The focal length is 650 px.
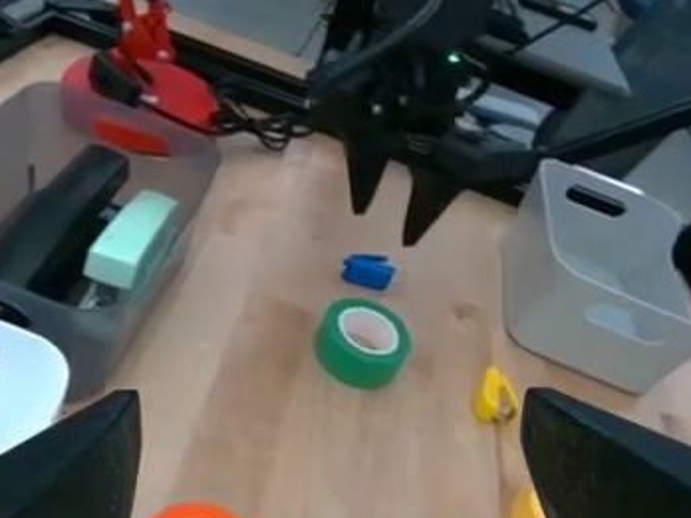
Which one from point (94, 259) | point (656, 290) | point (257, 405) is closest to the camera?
point (94, 259)

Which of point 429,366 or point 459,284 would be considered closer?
point 429,366

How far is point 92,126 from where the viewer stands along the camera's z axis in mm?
443

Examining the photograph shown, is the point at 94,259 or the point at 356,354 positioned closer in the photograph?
the point at 94,259

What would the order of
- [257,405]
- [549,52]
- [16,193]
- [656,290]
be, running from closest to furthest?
[257,405] < [16,193] < [656,290] < [549,52]

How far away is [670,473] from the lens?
76 mm

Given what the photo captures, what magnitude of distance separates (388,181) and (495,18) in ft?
1.411

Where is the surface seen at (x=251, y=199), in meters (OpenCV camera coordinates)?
(-0.082, -0.050, 0.548)

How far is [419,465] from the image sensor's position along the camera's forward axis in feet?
1.282

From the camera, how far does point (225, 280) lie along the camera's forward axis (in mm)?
457

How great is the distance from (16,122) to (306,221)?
0.241 m

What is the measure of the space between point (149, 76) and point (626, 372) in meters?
0.466

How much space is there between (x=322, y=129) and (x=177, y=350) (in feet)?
1.190

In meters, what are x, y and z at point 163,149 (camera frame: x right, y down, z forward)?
(-0.129, -0.077, 0.447)

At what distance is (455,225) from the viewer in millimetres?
635

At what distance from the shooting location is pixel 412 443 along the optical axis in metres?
0.401

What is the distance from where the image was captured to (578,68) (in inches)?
38.22

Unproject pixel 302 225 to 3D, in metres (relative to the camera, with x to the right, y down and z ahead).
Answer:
(-0.038, -0.028, 0.545)

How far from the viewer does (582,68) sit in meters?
0.974

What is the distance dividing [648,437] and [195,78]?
58.6 cm

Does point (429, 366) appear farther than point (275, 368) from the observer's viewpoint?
Yes

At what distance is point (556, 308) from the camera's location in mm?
491

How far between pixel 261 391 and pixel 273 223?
0.595 ft
